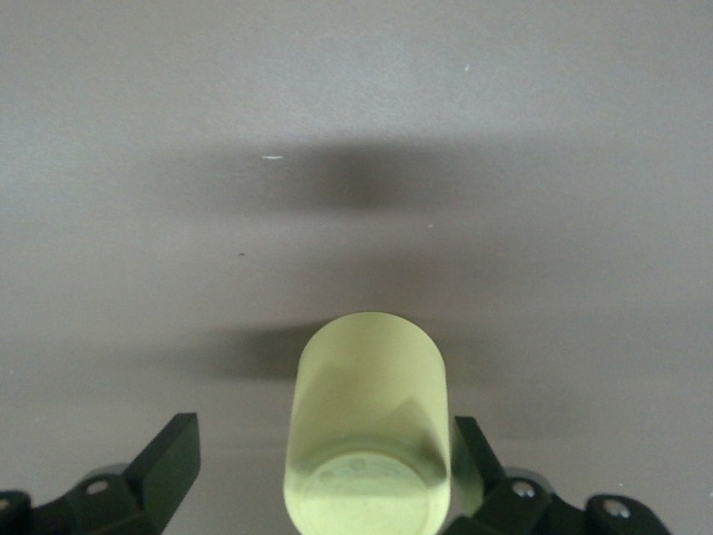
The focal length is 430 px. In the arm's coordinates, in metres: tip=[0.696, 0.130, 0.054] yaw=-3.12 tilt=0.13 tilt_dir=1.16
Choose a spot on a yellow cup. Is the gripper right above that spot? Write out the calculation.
Yellow cup: pixel (368, 470)
Going straight down, the gripper lands at: (330, 426)
Error right in the image ≈ 0.015 m
Error up in the image ≈ 0.003 m
Image right, in the arm's axes = (cos(yaw), sin(yaw)) = (cos(-3.12), sin(-3.12)) = (-1.000, -0.022)
Image up, in the arm's axes = (-sin(yaw), cos(yaw)) = (0.022, -1.000)
Move = error right × image right + error up × image up = 0.015 × (-1.000, -0.022) + 0.003 × (0.022, -1.000) = (-0.015, -0.003) m
Goal = tip + move = (0.696, 0.130) + (-0.015, -0.003) = (0.681, 0.127) m
Distance to move = √((-0.015)² + (-0.003)²) = 0.015 m
Lined up (within 0.02 m)? 0.015 < 0.02, so yes
